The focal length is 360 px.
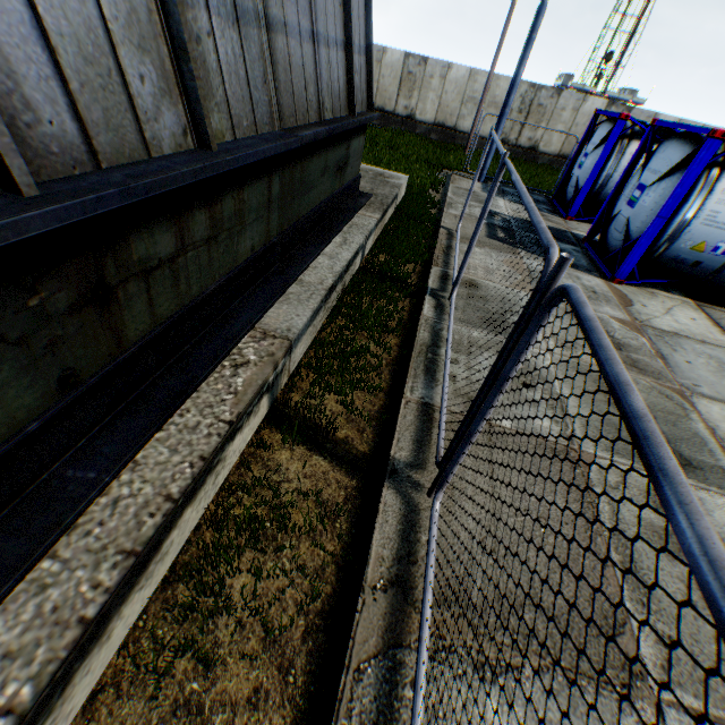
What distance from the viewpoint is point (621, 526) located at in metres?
3.29

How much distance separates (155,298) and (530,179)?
18.5m

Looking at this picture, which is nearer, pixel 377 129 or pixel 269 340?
pixel 269 340

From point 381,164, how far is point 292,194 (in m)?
8.54

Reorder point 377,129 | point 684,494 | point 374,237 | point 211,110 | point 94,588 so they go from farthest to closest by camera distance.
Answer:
point 377,129
point 374,237
point 211,110
point 94,588
point 684,494

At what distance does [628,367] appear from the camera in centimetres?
549

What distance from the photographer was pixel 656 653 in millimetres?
2543

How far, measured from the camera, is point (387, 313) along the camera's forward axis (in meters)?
5.50

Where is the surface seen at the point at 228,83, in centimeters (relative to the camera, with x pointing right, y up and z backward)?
(-110, 229, -297)

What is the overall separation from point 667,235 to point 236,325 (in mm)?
8830

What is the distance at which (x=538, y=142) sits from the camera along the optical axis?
67.7 feet

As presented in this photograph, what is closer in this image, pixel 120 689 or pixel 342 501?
pixel 120 689

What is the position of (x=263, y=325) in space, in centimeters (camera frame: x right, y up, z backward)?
(-102, 38, -375)

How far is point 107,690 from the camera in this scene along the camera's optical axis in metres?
2.03

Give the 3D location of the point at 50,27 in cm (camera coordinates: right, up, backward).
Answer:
(-146, 156, -169)

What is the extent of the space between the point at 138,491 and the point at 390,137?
19.9 meters

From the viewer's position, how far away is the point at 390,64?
2011cm

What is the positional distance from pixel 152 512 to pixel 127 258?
1591mm

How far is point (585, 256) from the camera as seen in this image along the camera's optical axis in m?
9.44

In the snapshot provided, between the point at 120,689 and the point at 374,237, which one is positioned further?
the point at 374,237

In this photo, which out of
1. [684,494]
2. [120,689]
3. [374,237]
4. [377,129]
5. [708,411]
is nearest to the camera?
[684,494]

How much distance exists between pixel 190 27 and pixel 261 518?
3539 millimetres

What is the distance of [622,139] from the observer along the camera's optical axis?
10.9 m
